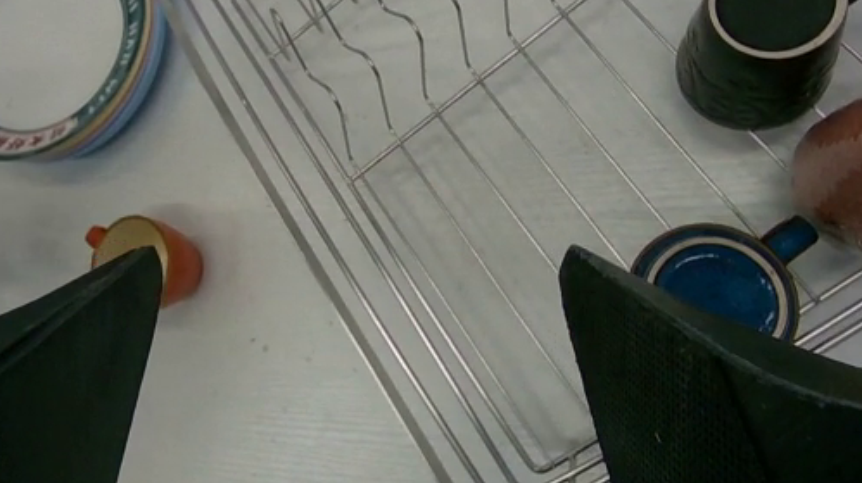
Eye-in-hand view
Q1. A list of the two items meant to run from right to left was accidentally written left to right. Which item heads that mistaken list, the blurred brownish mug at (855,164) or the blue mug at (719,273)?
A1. the blue mug

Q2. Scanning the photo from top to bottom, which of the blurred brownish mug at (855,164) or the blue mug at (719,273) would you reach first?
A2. the blurred brownish mug

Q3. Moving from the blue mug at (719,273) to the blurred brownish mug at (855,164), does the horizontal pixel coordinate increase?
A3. yes

